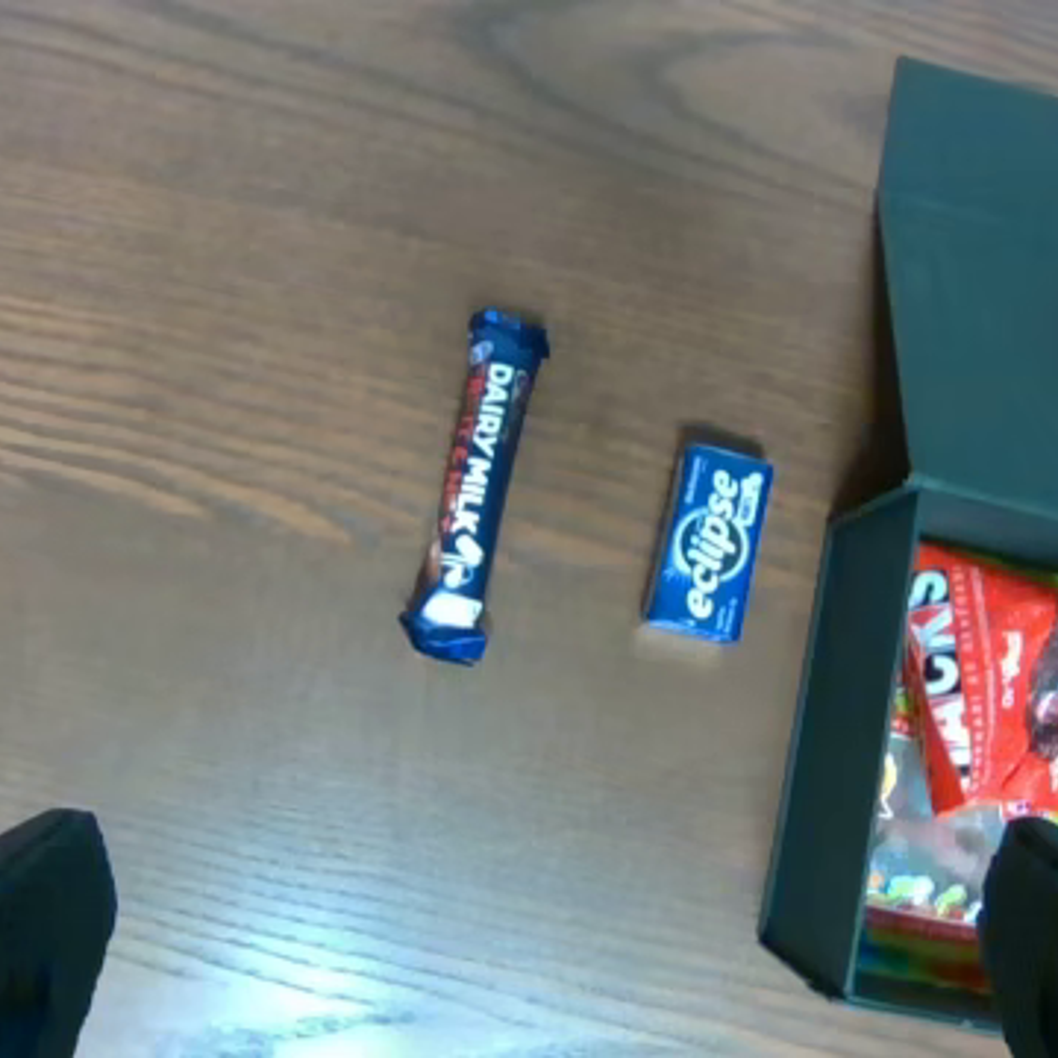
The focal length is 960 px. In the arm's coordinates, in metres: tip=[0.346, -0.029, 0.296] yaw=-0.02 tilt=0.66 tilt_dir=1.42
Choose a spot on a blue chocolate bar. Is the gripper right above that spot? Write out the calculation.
Blue chocolate bar: pixel (697, 583)
Spot straight below the gripper: (455, 755)
Gap right in the image: about 0.097 m
Gap up in the image: about 0.071 m
Image right, in the arm's axes = (cos(yaw), sin(yaw)) = (cos(-0.02), sin(-0.02)) = (1.000, -0.020)
Image up, in the arm's axes = (-sin(yaw), cos(yaw)) = (0.020, 1.000)
Move = gap right * image right + gap up * image up = 0.097 * (1.000, -0.020) + 0.071 * (0.020, 1.000) = (0.098, 0.069) m
Goal = tip + move = (0.346, -0.029) + (0.098, 0.069) = (0.444, 0.040) m
Length of the move = sqrt(0.098^2 + 0.069^2) = 0.120 m
Lined up (within 0.02 m)? 0.120 >= 0.02, so no
